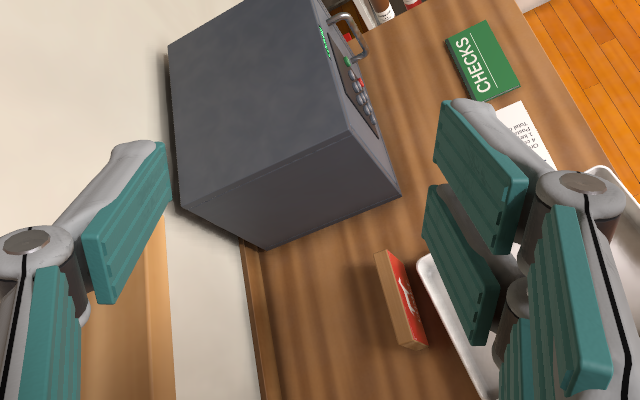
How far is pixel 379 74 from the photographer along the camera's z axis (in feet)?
3.194

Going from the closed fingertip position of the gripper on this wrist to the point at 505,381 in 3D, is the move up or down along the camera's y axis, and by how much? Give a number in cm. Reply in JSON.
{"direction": "down", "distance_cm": 3.6}

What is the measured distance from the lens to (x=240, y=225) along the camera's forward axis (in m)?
0.821

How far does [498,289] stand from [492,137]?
0.033 meters

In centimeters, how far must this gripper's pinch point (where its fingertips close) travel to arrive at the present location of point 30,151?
53.6

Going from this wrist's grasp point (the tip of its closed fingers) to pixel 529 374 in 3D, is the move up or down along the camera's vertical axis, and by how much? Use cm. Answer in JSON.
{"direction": "down", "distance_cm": 3.2}

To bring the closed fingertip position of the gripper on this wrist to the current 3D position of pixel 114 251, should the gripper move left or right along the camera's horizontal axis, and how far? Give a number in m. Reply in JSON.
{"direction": "left", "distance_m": 0.038}

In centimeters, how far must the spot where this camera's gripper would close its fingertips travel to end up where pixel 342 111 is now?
54.7

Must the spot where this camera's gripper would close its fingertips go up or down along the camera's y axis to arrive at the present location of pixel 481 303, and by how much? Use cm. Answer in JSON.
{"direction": "down", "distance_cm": 2.4}

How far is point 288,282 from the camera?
894 mm

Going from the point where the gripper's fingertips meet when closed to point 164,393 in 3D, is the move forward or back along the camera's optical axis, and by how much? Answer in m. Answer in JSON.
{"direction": "forward", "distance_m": 0.135}

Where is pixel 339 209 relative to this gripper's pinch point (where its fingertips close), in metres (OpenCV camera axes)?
(0.039, 0.018, 0.716)

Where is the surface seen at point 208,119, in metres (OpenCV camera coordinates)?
(-0.176, -0.127, 0.772)

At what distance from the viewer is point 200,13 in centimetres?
117.8

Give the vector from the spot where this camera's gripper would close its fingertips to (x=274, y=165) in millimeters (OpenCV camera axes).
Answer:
(-59, -47, 555)

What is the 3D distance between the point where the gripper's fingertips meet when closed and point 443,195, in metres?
0.041

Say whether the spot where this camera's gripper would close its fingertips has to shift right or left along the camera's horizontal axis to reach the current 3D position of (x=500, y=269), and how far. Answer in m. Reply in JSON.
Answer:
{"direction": "right", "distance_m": 0.046}

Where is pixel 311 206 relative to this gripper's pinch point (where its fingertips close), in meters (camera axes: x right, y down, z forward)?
(-0.009, 0.012, 0.685)

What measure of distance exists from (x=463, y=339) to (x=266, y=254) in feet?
1.287

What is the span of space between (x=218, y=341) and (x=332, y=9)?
6.346ft
